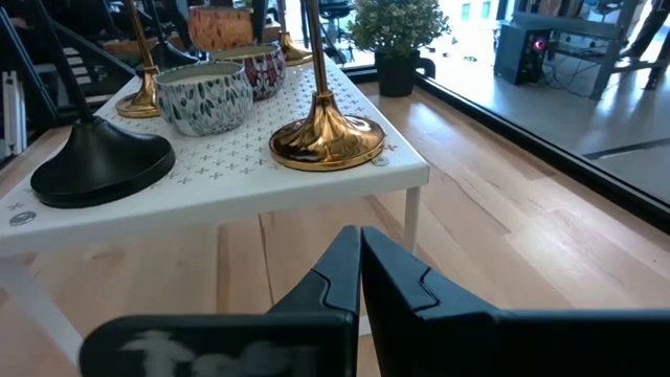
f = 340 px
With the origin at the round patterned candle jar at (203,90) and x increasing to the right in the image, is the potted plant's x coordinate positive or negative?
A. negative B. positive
B
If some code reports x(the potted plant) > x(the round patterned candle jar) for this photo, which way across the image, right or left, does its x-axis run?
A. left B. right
B
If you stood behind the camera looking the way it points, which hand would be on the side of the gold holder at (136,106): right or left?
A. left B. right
A
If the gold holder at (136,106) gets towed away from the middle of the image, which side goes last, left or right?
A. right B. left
A
